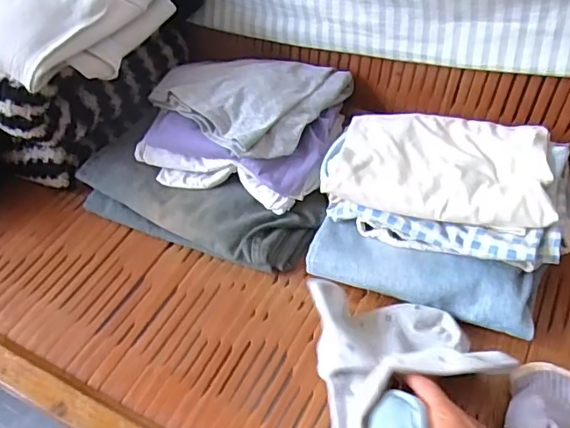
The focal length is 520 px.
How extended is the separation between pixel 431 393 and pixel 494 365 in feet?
0.211

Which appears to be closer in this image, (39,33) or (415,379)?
(415,379)

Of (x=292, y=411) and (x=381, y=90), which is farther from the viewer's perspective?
(x=381, y=90)

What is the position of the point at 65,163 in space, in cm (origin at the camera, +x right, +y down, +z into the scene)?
(-28.6, -6.6, 67.8)

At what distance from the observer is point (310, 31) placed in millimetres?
662

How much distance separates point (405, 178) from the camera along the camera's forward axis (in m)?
0.531

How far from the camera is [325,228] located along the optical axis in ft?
1.928

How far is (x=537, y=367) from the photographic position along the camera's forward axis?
1.597ft

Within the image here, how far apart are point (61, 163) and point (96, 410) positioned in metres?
0.330

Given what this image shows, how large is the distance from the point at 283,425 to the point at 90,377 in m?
0.200

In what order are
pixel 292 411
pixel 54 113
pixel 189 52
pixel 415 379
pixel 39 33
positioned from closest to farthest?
pixel 415 379
pixel 292 411
pixel 39 33
pixel 54 113
pixel 189 52

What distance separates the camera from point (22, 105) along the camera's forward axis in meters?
0.579

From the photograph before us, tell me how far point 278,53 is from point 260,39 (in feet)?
0.105

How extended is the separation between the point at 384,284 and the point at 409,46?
28.0 centimetres

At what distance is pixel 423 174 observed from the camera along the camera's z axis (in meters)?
0.531

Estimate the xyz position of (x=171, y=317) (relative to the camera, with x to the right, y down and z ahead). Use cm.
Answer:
(-12.3, 11.1, 56.3)

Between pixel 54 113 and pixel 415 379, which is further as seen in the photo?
pixel 54 113

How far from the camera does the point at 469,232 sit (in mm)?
512

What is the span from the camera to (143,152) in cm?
66.1

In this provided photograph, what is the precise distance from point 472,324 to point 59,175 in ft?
1.741

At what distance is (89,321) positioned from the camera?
567 millimetres

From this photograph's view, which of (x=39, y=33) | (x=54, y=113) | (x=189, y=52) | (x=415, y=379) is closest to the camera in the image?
(x=415, y=379)

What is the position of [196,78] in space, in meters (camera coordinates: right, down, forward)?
(-0.110, -0.168, 0.648)
